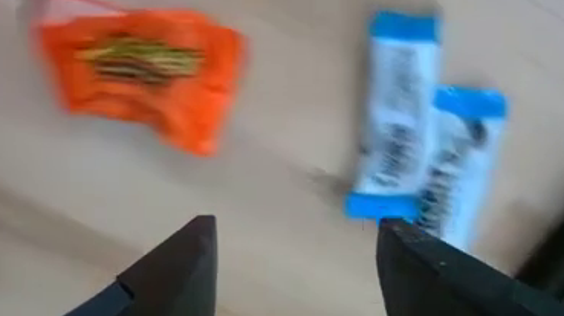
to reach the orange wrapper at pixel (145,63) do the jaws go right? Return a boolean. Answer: false
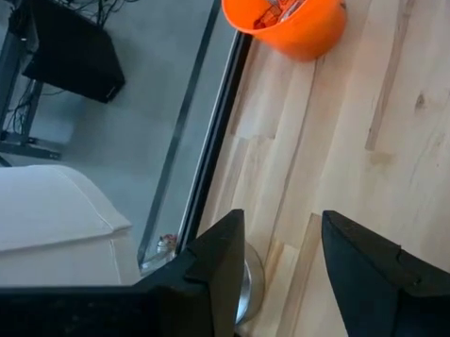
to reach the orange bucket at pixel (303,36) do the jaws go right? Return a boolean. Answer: true
